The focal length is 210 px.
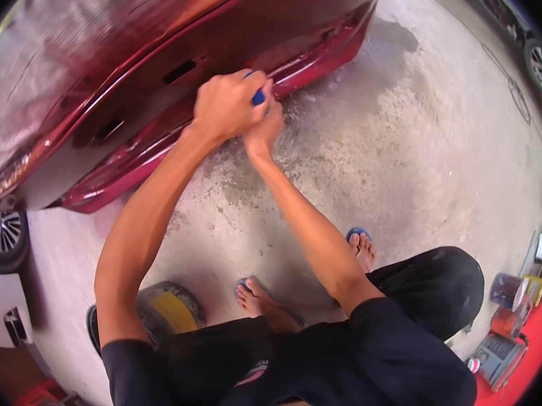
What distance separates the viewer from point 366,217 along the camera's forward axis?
2.033ft

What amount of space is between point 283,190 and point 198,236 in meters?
0.429

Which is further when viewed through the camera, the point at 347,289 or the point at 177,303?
the point at 177,303

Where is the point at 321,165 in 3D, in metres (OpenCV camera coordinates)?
(0.158, -0.118, 0.634)

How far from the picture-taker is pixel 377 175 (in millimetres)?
624

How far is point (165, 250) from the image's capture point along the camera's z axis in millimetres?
669

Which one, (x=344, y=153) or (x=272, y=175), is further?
(x=344, y=153)

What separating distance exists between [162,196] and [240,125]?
14.2 centimetres

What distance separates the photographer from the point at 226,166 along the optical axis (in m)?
0.660

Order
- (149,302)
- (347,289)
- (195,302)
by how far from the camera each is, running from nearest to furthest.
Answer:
(347,289), (149,302), (195,302)

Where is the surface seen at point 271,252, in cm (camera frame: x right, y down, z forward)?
(0.2, 15.5, 64.3)

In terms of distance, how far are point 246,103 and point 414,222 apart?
680 millimetres

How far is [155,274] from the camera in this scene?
672 millimetres

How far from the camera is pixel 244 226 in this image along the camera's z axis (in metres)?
0.647

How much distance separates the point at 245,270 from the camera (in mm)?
643

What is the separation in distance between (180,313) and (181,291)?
4.89 inches

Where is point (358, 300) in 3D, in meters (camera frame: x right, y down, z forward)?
(0.121, 0.133, 0.246)

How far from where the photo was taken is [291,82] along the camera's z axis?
1.432 ft

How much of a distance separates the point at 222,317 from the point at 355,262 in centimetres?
55.9

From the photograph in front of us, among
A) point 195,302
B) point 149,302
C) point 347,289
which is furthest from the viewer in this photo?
point 195,302

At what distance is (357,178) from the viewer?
0.627m

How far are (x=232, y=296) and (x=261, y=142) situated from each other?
53.2cm

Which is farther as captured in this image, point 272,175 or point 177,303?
point 177,303
